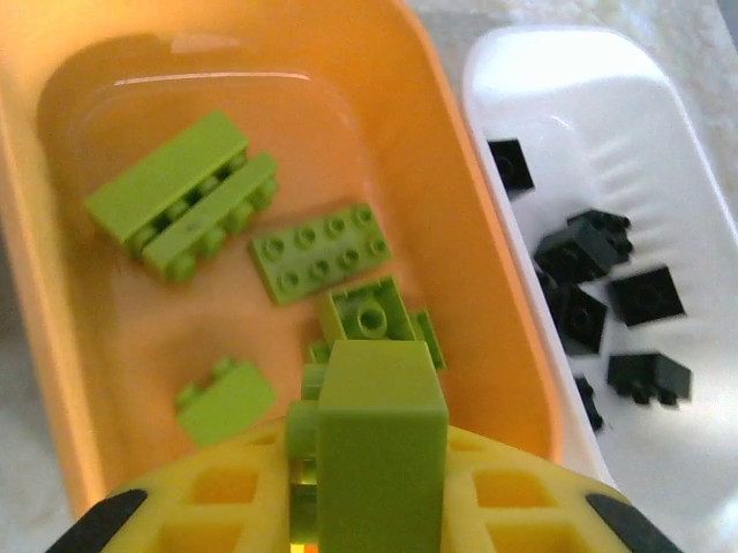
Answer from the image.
Please report the distance between the lens and the lime green lego at x=381, y=432. Measure in cm. No need to be exact. Return JSON.
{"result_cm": 7}
Please report the distance between the lens and pixel x=329, y=271. Measure in cm. No need to be exact. Return JSON.
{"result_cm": 21}
Please report the distance between the lens and pixel x=58, y=129. Measure in cm. No need to be exact. Return JSON.
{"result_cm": 18}
Please report the distance between the lens and pixel x=617, y=381. Measure in cm. No need to be exact. Return JSON.
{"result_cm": 27}
Please report the distance between the lens and pixel x=620, y=333. Measure in cm. No need to be exact. Return JSON.
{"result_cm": 29}
Please report the distance between the lens and pixel x=217, y=216. Measure in cm. No need to be exact. Return JSON.
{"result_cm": 17}
Distance to pixel x=723, y=150 exceeds distance to pixel x=316, y=51 by how much in cm? No need to be exact. Return JSON.
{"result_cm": 18}
Determine the distance from pixel x=316, y=51 to the lime green lego at x=381, y=432. Measure in cm. No need to be exact. Return JSON.
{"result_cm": 21}
